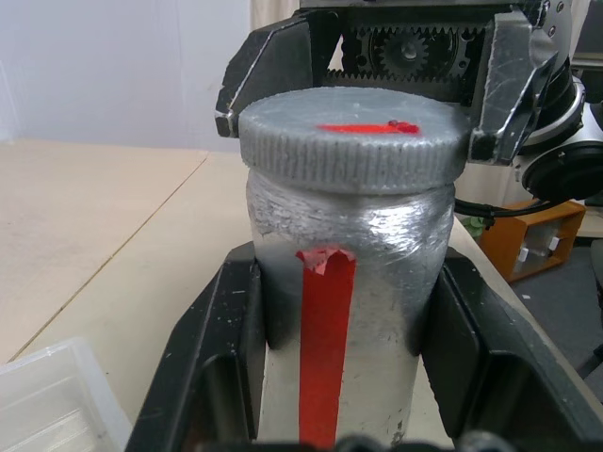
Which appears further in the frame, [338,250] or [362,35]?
[362,35]

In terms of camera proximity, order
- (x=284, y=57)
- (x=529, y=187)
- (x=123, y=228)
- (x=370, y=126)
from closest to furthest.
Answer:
(x=370, y=126), (x=284, y=57), (x=529, y=187), (x=123, y=228)

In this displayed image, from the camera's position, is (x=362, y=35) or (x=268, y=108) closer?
(x=268, y=108)

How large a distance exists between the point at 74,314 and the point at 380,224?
317mm

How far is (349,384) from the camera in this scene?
0.262 feet

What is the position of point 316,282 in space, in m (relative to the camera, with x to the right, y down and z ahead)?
(0.002, 0.010, 0.067)

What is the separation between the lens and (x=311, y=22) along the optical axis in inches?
4.64

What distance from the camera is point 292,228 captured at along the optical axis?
0.07 meters

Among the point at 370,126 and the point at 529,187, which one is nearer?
the point at 370,126

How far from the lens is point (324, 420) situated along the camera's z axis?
3.32 inches

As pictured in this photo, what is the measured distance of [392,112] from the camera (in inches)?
2.84

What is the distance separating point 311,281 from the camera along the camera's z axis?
0.07m

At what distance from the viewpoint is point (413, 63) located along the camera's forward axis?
0.391 ft

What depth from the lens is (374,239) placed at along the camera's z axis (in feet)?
0.21

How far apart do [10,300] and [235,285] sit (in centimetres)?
33.6

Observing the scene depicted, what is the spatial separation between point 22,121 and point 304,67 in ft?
2.90

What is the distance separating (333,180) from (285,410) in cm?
6.1

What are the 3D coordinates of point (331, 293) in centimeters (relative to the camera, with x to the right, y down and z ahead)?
(0.5, 1.2, 6.7)

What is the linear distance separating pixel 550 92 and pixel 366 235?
0.777 ft

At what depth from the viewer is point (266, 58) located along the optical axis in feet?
0.31

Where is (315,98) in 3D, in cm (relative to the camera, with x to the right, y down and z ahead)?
(0.3, -2.8, 8.0)

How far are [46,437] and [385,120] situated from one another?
25.5 cm

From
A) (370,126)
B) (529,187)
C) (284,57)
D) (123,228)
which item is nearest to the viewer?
(370,126)
